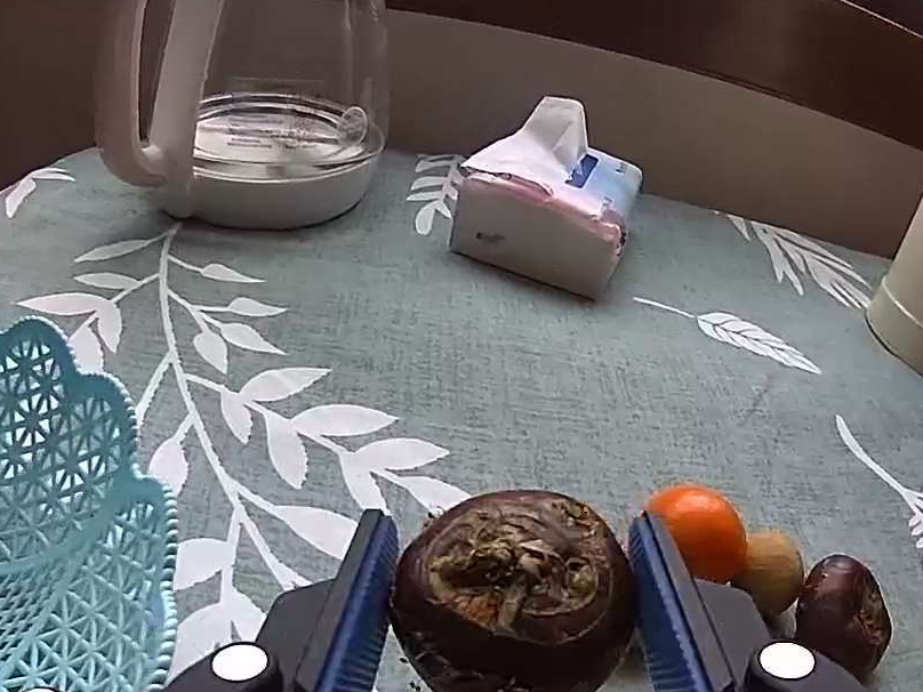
The estimated width of the tissue pack near (544, 206) is 9.7 cm.
In this photo, of the tissue pack near (544, 206) and the dark brown fruit near (512, 608), the more distant one is the tissue pack.
